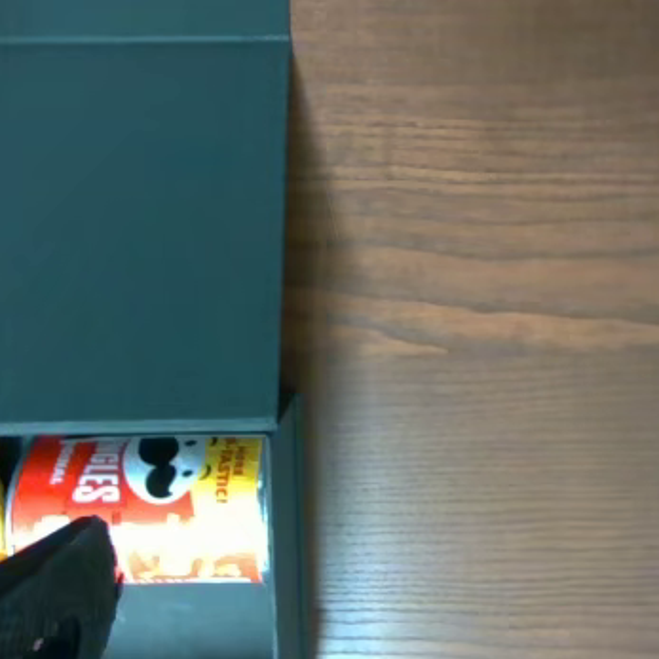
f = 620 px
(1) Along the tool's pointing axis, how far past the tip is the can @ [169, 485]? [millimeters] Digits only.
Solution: 121
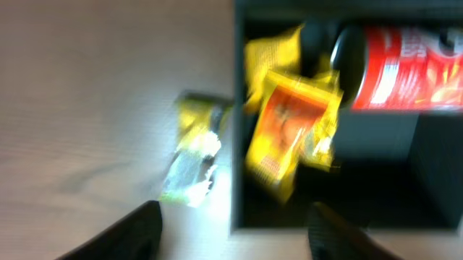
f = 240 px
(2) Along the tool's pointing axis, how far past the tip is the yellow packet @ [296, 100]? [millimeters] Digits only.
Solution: 116
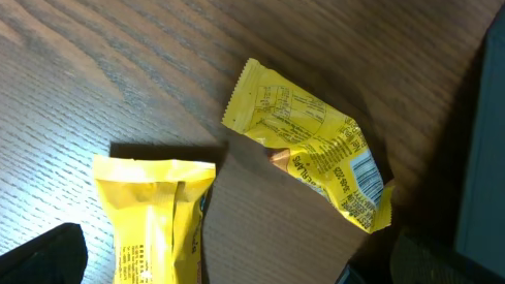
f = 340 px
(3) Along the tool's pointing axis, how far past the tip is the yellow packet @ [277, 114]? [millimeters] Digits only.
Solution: 77
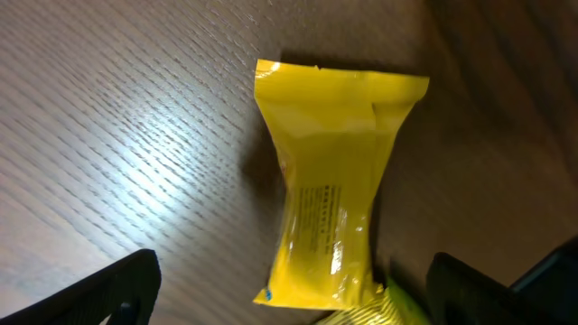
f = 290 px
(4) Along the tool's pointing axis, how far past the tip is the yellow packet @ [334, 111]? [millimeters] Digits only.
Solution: 38
